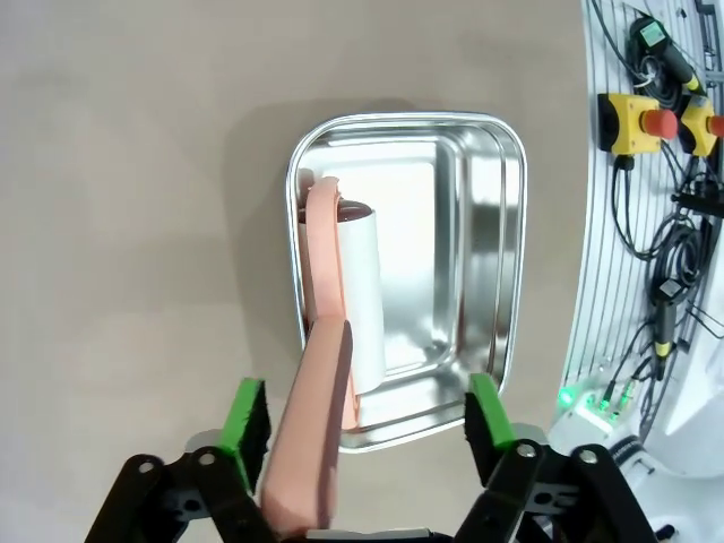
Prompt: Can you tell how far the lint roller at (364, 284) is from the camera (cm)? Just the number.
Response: 20.6

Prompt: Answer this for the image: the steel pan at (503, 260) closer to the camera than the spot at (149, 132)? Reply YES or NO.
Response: NO

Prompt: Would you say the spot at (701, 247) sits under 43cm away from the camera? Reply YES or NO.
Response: NO

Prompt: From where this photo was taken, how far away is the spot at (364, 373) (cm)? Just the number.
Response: 22.2

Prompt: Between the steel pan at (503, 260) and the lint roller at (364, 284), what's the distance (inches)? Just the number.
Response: 3.4

